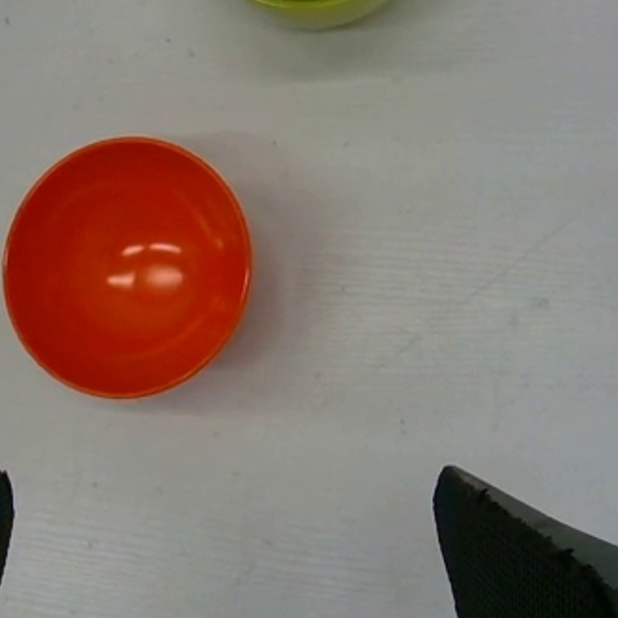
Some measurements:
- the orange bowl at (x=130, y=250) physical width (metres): 0.112
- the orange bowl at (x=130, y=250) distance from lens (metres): 0.348
